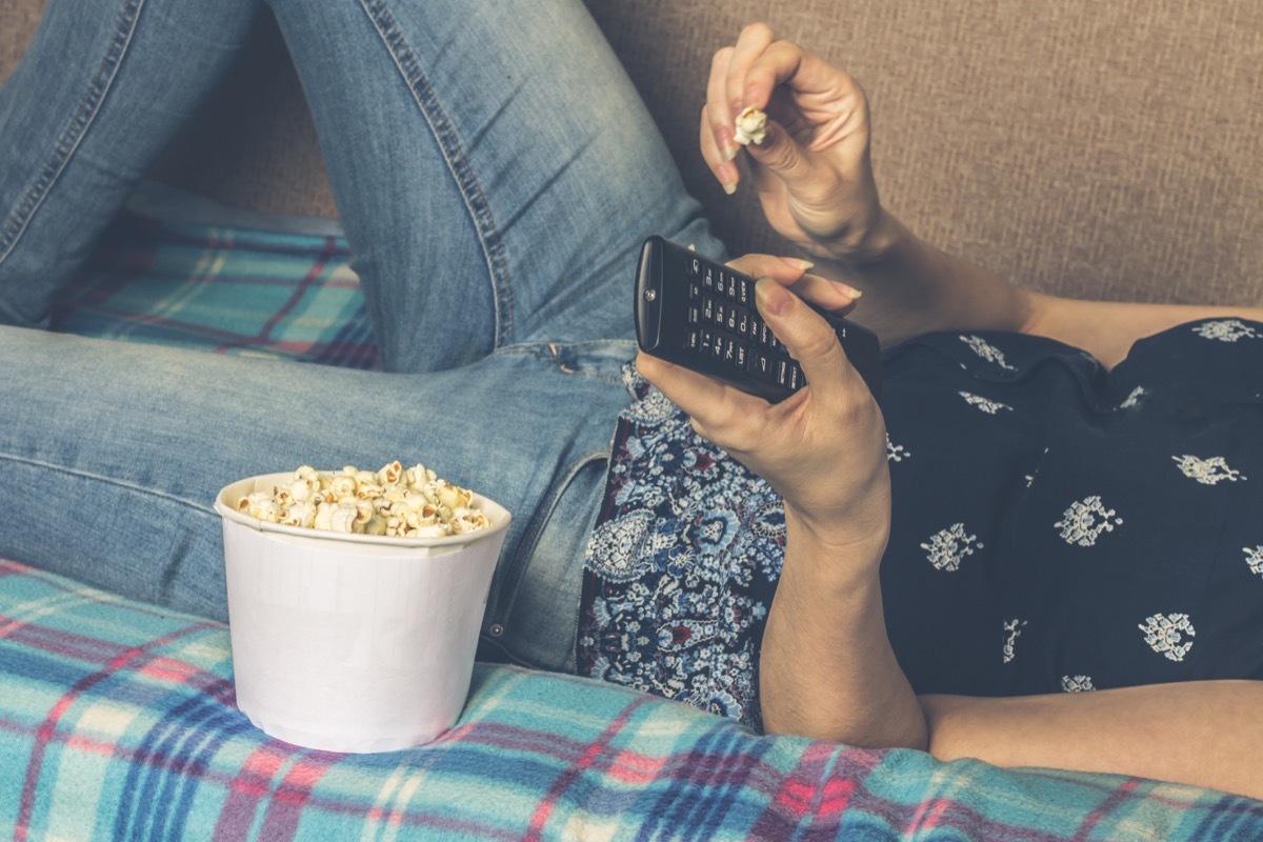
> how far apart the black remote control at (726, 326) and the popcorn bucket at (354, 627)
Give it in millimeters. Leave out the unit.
267
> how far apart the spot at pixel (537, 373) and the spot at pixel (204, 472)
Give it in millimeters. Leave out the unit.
274
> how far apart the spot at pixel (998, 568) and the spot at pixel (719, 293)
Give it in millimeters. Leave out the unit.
389
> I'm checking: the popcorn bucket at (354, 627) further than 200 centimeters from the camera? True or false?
false
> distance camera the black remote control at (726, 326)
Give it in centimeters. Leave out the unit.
95.8
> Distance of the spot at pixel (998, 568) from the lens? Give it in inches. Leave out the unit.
48.9
